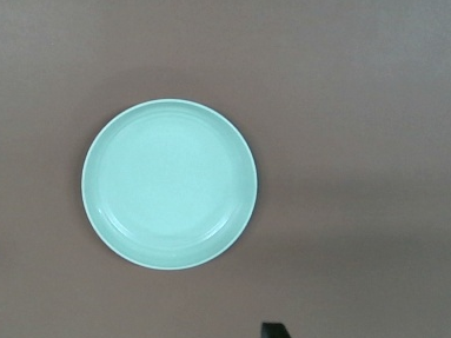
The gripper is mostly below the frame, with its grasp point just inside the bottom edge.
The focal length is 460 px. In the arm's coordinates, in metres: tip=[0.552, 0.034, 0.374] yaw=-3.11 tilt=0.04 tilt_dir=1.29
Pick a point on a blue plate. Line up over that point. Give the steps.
Blue plate: at (170, 173)
Spot straight below the gripper: (152, 168)
Gap right in the image ≈ 0.021 m
Gap up in the image ≈ -0.007 m
Image right, in the arm's axes = (cos(yaw), sin(yaw)) = (cos(-3.11), sin(-3.11)) = (-1.000, -0.032)
Image up, in the arm's axes = (-sin(yaw), cos(yaw)) = (0.032, -1.000)
Move = gap right · image right + gap up · image up = 0.021 · (-1.000, -0.032) + (-0.007) · (0.032, -1.000) = (-0.021, 0.006) m
Target = tip + move = (0.552, 0.034) + (-0.021, 0.006) = (0.531, 0.040) m
Length of the move = √((-0.021)² + 0.006²) = 0.022 m
Lined up already (within 0.02 m)? 0.022 ≥ 0.02, so no
